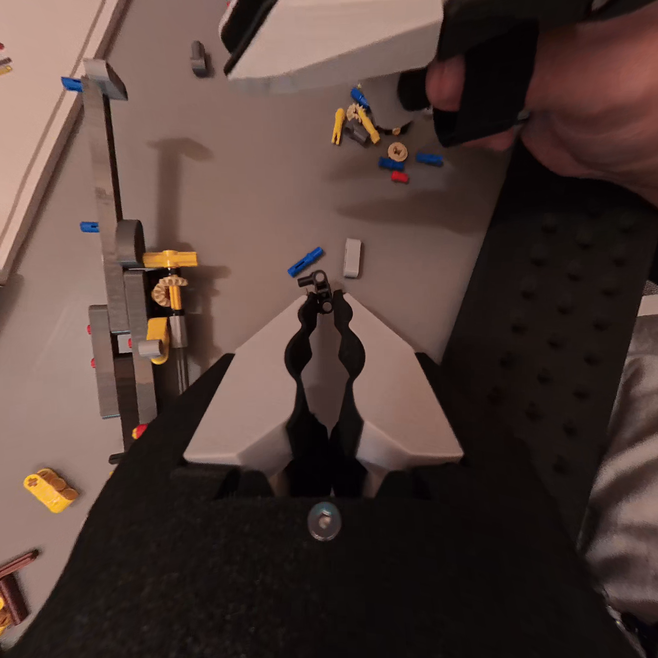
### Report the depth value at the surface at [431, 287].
175 mm

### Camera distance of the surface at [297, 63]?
82 mm

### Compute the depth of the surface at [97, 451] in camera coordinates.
147 mm

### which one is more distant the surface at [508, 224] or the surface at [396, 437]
the surface at [508, 224]

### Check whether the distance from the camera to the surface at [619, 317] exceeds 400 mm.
no

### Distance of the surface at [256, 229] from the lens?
166 mm

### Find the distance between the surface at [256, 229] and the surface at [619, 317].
223 mm

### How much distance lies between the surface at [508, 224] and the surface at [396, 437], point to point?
167 mm

